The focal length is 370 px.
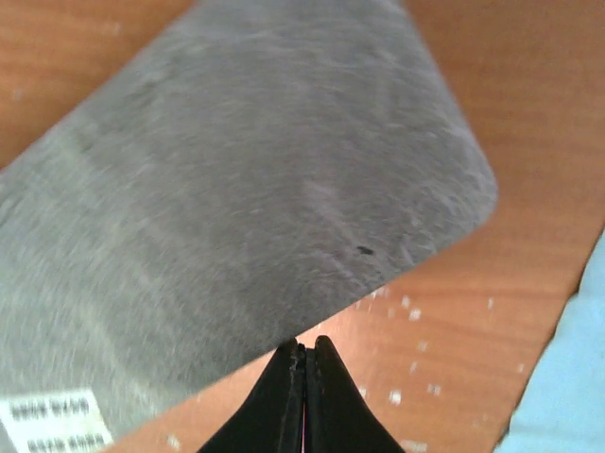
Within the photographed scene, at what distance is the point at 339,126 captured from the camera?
0.085 m

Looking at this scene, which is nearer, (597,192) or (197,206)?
(197,206)

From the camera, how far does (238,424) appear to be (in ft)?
0.184

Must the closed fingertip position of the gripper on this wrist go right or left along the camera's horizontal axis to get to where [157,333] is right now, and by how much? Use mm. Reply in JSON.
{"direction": "left", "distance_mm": 36}

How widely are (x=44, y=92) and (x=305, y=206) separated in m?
0.080

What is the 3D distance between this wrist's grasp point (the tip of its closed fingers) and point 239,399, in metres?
0.053

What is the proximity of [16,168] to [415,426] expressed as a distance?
14.6 cm

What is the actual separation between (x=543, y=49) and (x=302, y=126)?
0.067m

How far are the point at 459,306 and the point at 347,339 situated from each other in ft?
0.125

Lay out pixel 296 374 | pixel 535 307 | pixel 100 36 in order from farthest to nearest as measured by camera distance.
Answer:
pixel 535 307 → pixel 100 36 → pixel 296 374

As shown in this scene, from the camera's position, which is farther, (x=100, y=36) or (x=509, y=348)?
(x=509, y=348)

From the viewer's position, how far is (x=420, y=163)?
0.288 feet

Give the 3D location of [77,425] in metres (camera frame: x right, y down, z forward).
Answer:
(-0.056, 0.050, 0.090)

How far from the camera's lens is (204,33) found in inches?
3.24

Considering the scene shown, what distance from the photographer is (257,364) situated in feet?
0.419

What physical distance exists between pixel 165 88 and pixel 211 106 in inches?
0.42

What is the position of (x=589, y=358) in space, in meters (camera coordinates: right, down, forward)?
(0.097, 0.045, 0.123)

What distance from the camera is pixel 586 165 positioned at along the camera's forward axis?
0.341 feet

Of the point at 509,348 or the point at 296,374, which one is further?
the point at 509,348

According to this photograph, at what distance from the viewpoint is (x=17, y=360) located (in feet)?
0.283

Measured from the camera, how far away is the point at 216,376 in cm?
9.0

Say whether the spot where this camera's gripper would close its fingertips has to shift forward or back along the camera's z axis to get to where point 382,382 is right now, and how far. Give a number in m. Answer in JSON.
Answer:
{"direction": "forward", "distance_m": 0.033}

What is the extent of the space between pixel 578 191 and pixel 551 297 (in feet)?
0.115

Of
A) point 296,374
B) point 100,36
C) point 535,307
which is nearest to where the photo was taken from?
point 296,374

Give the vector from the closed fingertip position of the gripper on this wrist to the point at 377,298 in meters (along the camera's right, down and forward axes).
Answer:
(0.023, -0.009, 0.023)

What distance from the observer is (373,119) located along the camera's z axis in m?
0.086

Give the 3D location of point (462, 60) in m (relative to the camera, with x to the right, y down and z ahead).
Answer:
(0.042, -0.043, 0.096)
